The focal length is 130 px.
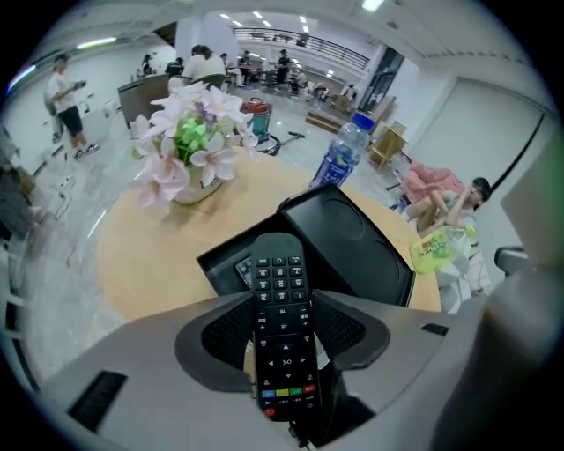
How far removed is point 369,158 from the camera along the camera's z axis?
216.1 cm

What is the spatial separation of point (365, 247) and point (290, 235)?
142 millimetres

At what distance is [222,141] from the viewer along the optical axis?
0.143m

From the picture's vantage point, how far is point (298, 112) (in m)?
2.671

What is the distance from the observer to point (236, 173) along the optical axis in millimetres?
308

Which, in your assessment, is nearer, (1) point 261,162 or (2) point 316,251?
(2) point 316,251

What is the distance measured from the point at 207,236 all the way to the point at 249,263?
9.5 centimetres

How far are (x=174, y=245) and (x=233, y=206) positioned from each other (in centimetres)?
13.0

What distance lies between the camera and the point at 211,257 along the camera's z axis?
0.157 m

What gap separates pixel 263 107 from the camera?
1044 mm

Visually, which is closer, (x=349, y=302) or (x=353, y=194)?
(x=349, y=302)

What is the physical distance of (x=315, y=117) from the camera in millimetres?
2526

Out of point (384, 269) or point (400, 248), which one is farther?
point (400, 248)

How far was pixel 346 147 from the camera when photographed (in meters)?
0.209

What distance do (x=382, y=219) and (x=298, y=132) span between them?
2.138 meters

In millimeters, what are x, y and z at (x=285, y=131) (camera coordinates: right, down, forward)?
(81, -1446, 1753)

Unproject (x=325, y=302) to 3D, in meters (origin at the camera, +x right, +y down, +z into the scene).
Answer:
(0.033, 0.053, 0.085)
